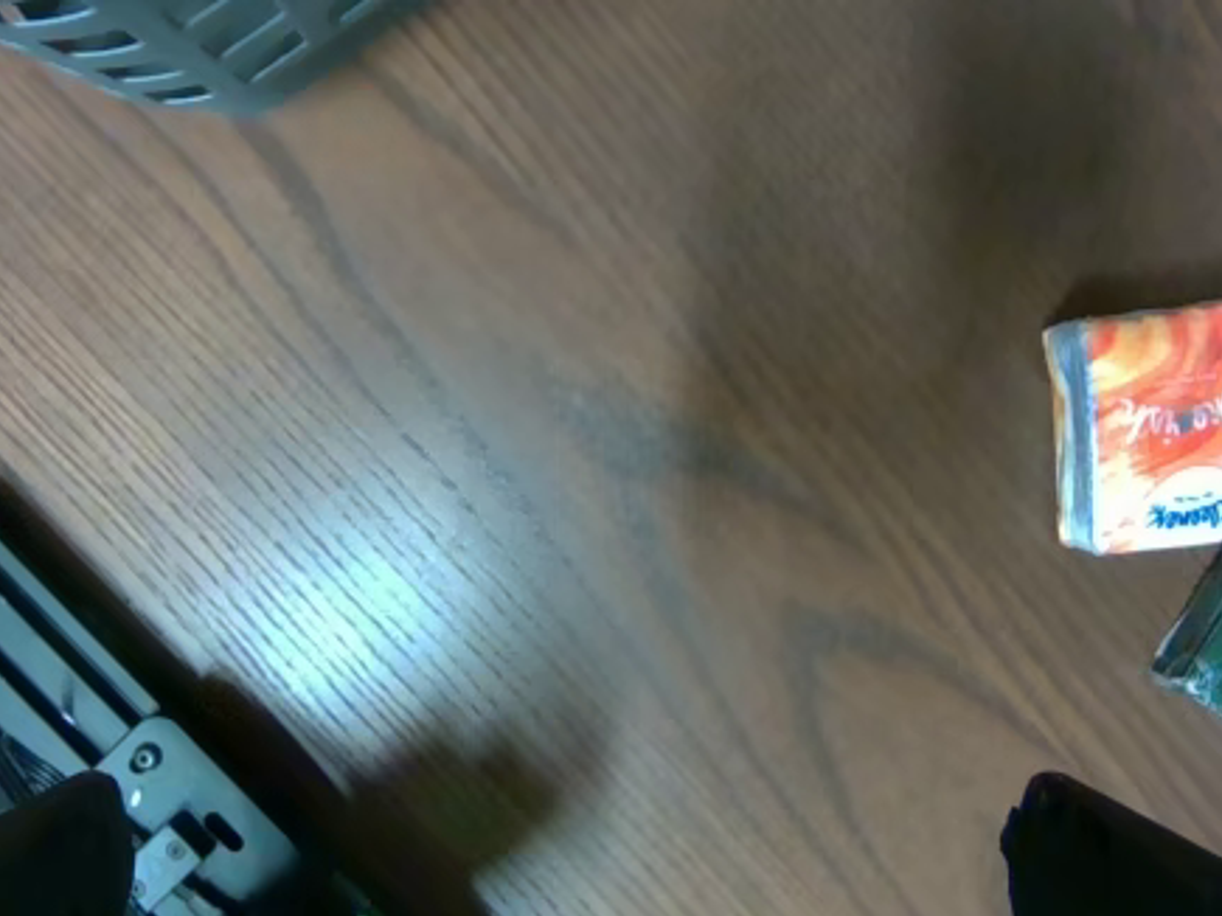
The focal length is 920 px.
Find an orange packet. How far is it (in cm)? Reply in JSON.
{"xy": [1150, 366], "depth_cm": 27.1}
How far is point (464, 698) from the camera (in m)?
0.32
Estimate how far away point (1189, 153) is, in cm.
29.7
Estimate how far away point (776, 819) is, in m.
0.32
